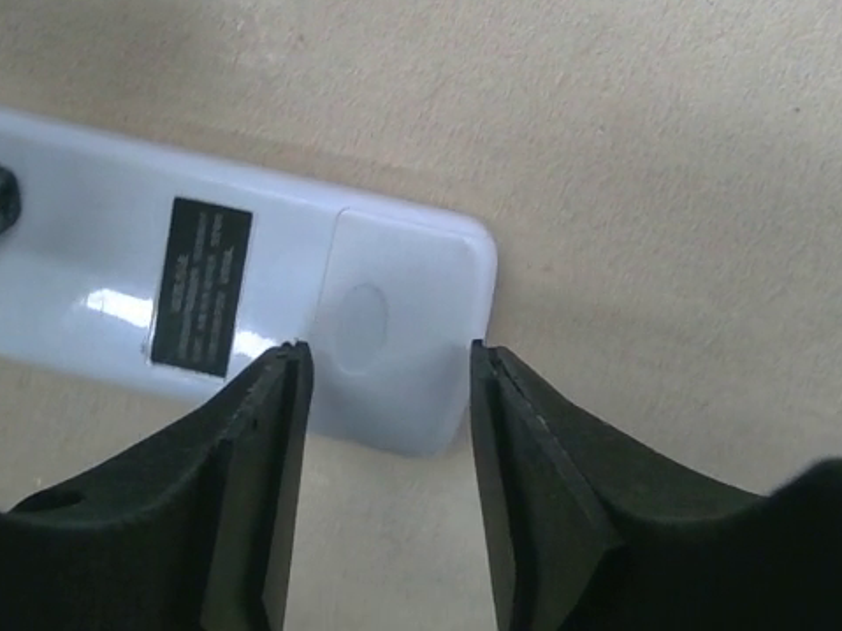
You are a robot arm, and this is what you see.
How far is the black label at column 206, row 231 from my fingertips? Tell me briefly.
1.8 inches, roughly.
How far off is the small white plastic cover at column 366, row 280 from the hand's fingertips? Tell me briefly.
0.7 inches, roughly.
